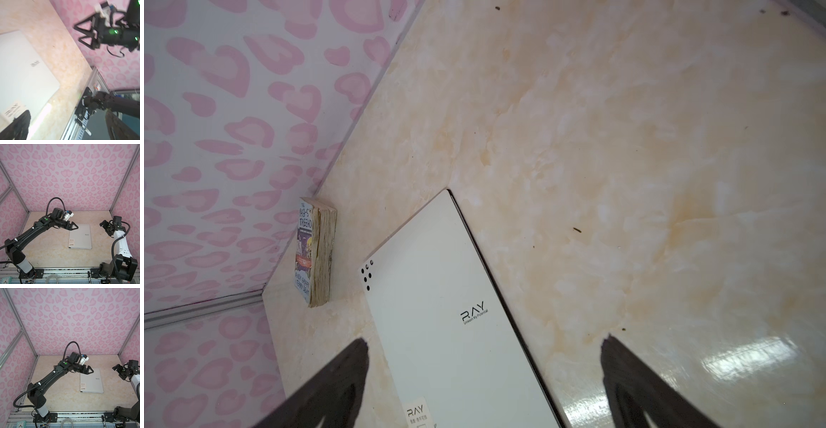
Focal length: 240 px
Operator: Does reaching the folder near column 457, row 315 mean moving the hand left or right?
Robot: left
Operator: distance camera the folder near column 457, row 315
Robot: around 326 mm
